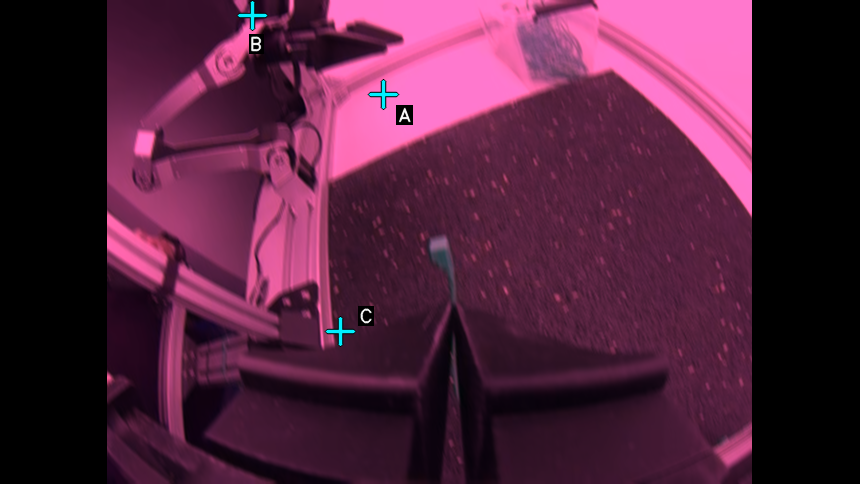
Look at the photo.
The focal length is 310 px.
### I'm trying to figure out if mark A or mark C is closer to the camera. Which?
mark C

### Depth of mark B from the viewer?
273 mm

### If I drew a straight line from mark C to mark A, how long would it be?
558 mm

